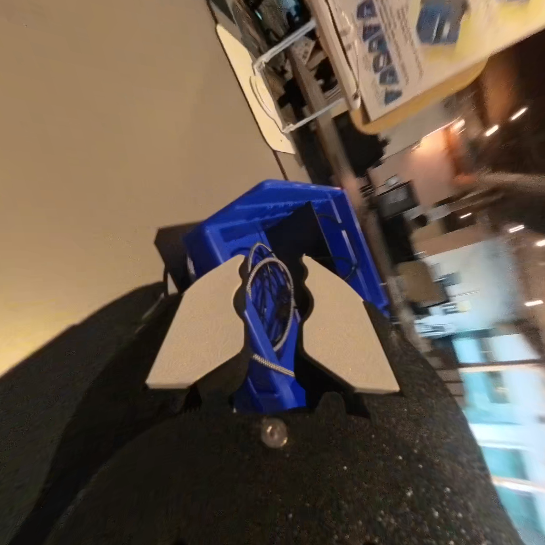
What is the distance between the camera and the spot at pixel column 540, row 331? 4954 millimeters
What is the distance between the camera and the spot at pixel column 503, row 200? 4800 millimeters
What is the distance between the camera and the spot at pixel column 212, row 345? 72 millimeters
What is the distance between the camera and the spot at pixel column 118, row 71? 203 millimeters
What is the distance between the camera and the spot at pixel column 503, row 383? 4869 millimeters
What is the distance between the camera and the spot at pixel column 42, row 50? 157 millimeters
